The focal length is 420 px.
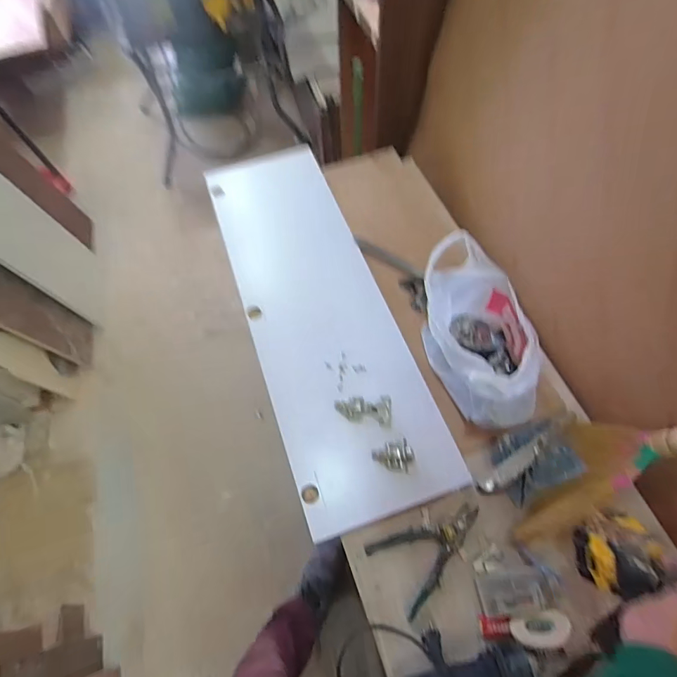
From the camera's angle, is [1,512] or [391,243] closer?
[391,243]

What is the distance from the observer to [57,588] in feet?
4.294

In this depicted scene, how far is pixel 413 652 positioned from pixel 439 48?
1.456 m

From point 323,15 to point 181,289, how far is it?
1.530m

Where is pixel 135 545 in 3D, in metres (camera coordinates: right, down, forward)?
(-0.656, 0.666, 1.368)

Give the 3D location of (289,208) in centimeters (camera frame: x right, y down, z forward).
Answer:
(-13.9, -37.2, 120.8)

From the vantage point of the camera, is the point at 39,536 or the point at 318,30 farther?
the point at 318,30

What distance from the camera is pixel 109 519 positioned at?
1405 millimetres

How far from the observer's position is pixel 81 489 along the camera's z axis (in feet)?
4.740

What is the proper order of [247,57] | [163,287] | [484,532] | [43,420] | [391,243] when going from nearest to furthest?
[484,532]
[391,243]
[43,420]
[163,287]
[247,57]

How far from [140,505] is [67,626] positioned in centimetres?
36.4

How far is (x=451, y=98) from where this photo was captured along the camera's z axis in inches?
47.26

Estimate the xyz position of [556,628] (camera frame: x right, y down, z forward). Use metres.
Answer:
(0.359, 0.478, 0.710)

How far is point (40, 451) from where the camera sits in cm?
148.9

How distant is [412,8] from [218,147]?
4.397ft

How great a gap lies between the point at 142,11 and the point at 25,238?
1.010 meters

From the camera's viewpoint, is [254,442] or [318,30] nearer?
[254,442]

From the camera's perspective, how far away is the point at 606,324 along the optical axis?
92.5 centimetres

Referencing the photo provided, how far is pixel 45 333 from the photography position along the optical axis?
1.472 m

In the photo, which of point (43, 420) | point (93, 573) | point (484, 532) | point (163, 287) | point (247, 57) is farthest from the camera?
point (247, 57)

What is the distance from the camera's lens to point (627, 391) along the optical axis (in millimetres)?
946

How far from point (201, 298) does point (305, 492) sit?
1.119 meters

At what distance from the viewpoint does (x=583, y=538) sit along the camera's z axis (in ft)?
2.201
